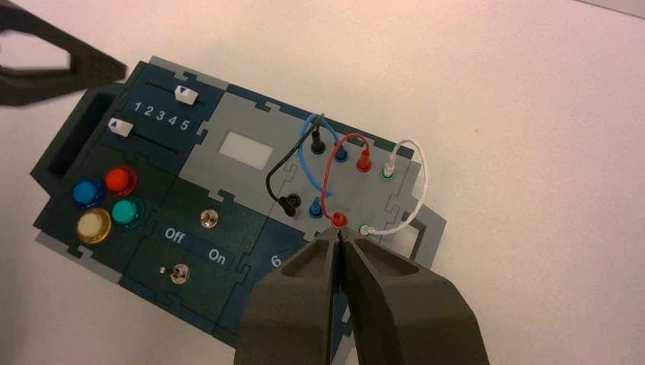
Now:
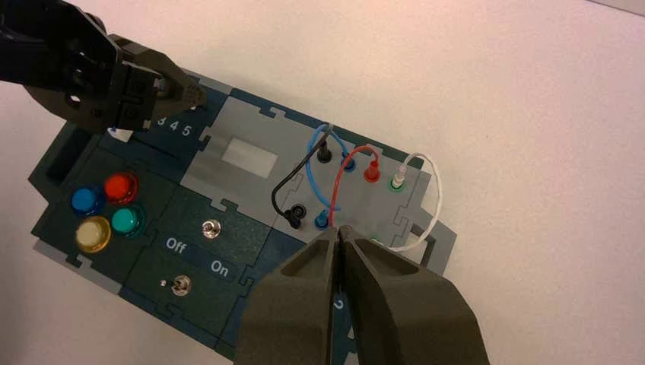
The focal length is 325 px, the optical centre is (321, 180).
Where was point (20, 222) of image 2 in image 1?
[21, 215]
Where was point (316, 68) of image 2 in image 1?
[311, 67]
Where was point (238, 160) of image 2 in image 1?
[235, 153]
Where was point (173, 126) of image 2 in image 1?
[171, 121]
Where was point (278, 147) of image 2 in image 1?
[273, 139]
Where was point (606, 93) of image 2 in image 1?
[591, 88]
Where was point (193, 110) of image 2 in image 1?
[191, 105]
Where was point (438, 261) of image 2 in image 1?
[428, 247]
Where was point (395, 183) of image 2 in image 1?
[386, 172]
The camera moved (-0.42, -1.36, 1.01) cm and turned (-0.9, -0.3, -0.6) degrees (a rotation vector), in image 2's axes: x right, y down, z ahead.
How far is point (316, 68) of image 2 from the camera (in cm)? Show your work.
In image 1: (311, 67)
Lens distortion: small
Without the rotation = (311, 67) rotated by (0.9, 0.3, 0.6) degrees = (314, 61)
Shift in y = 61 - 68 = -7 px, too small to triangulate
Depth by eye ≈ 42.5 cm
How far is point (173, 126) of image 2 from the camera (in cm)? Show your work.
In image 1: (171, 121)
Lens distortion: small
Without the rotation = (171, 121) rotated by (0.9, 0.3, 0.6) degrees = (173, 114)
Shift in y = 114 - 126 = -12 px
Pixels from centre = 114 - 180 = -66 px
Depth = (focal length * move down - pixels from centre * move ahead) / shift = (325 * (-1.36) - (-66) * 1.01) / (-12) = (-442 - (-66.66)) / (-12) = -375.34 / (-12) = 31.3 cm
